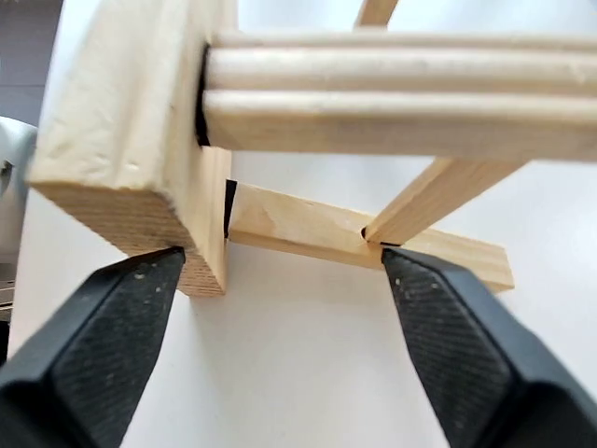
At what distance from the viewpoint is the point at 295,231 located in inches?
5.85

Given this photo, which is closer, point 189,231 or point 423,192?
point 189,231

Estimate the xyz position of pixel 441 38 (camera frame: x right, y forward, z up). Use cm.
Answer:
(3.2, 6.2, 4.4)

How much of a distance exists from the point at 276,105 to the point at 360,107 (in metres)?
0.018

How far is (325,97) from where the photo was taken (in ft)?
0.205

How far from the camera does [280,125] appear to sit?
0.065m

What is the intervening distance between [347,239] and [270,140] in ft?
0.310

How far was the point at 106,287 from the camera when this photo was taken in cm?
6.4

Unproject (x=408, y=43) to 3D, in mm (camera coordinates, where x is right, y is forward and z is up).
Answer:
(25, 62, 43)

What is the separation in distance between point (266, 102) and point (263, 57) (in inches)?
0.46

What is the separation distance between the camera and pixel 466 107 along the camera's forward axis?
0.198 feet

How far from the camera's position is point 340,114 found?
0.203ft

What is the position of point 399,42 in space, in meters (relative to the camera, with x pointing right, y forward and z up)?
(0.024, 0.063, 0.043)

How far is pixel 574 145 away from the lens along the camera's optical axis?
61mm

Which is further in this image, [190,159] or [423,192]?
[423,192]

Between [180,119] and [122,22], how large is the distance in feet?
0.081

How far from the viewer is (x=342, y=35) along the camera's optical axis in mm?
65

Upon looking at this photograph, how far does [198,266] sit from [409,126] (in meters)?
0.084

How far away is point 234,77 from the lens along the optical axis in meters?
0.067

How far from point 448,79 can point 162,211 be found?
0.224 ft

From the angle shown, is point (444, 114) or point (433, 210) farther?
point (433, 210)
